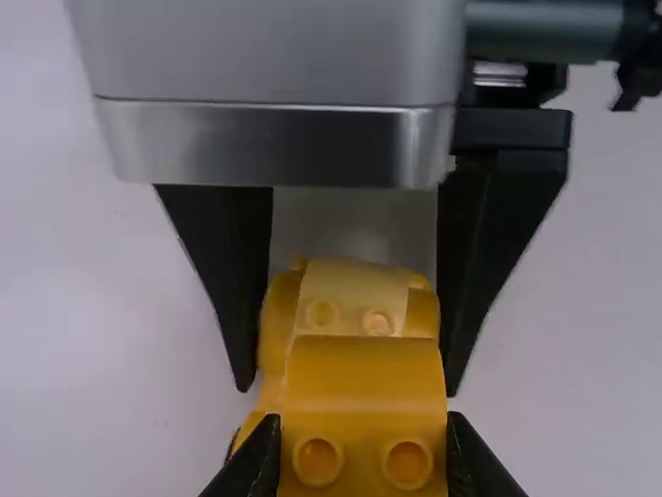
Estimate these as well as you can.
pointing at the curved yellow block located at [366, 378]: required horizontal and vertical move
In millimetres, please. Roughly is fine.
Right: 2 mm, up: 15 mm

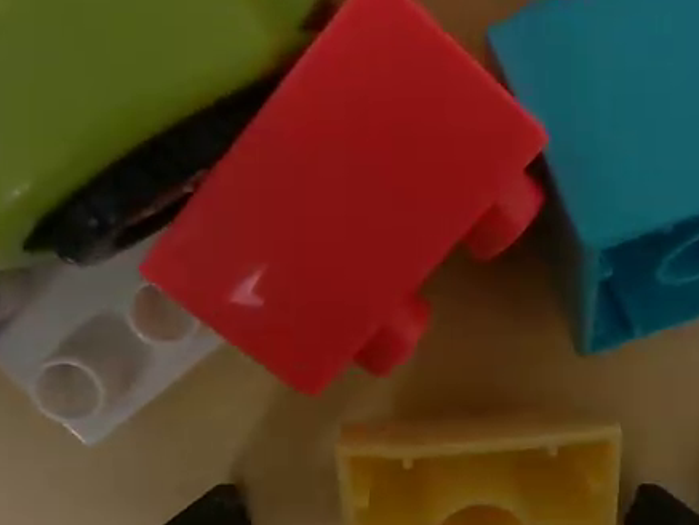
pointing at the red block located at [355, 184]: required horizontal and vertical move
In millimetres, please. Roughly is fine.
Left: 7 mm, up: 58 mm

